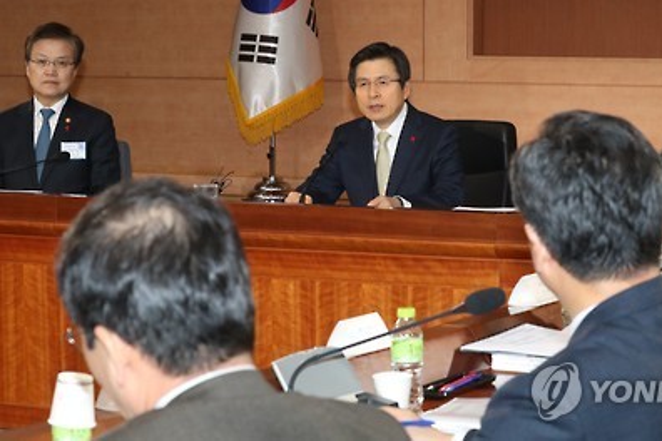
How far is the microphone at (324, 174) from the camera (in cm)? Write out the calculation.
Edge pixels: (338, 148), (301, 200)
Actual size across the view: about 26.7 cm
Apparent size = sqrt((338 - 301)^2 + (200 - 148)^2) = 64 px
Focal length: about 1460 px
Depth = focal length * actual size / apparent size = 1460 * 26.7 / 64 = 609.1 cm
